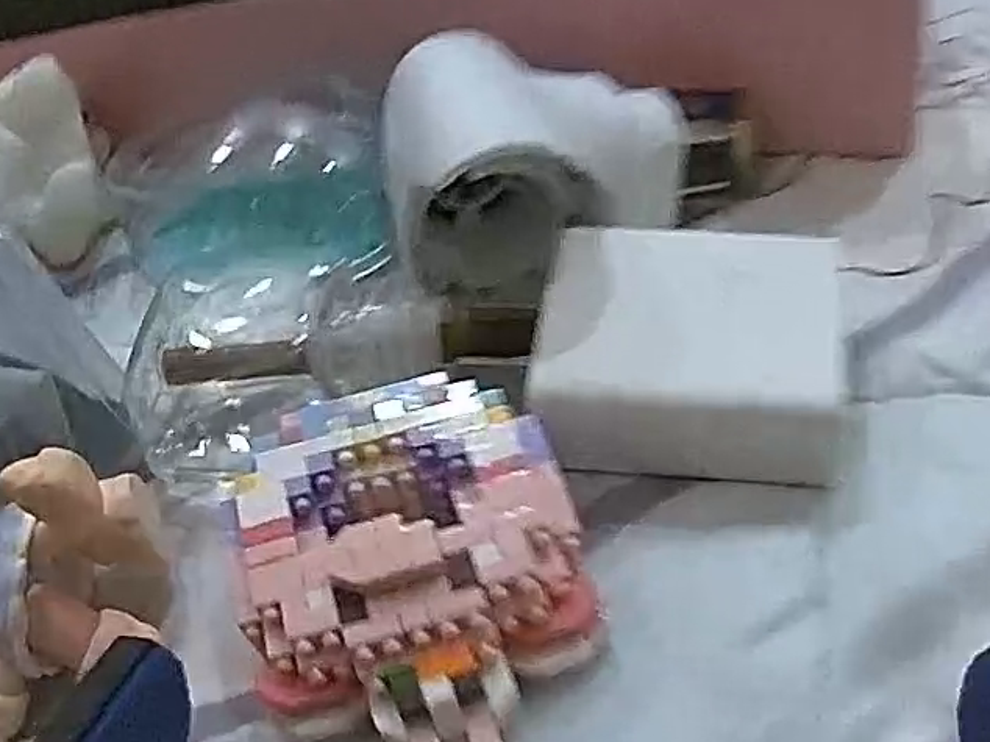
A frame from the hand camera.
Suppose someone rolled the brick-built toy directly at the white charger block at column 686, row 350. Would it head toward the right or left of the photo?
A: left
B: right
B
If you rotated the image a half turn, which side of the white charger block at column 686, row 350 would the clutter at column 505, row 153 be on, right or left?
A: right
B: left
A
